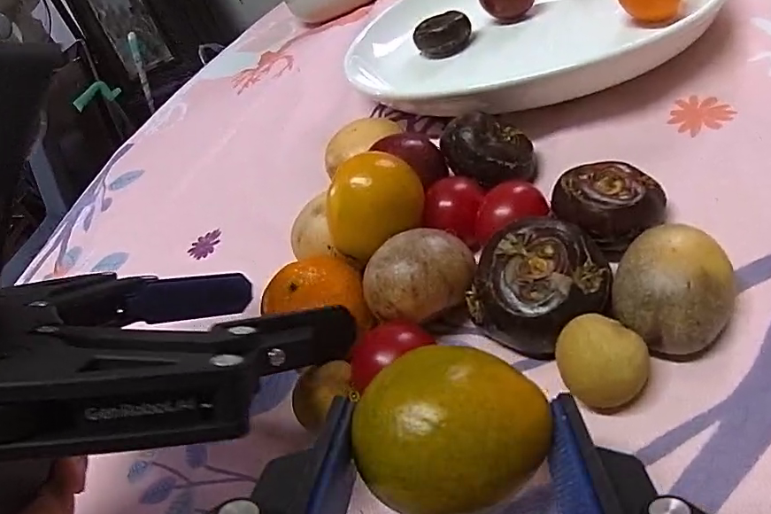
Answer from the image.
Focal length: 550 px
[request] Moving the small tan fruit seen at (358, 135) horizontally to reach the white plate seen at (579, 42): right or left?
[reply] right
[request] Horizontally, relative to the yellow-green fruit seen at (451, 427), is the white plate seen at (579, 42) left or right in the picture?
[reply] right
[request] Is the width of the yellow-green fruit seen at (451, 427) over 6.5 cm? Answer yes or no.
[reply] no
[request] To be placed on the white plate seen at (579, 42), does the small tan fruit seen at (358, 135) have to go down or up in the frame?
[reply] up
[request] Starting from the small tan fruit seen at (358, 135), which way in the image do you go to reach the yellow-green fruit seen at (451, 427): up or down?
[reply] down
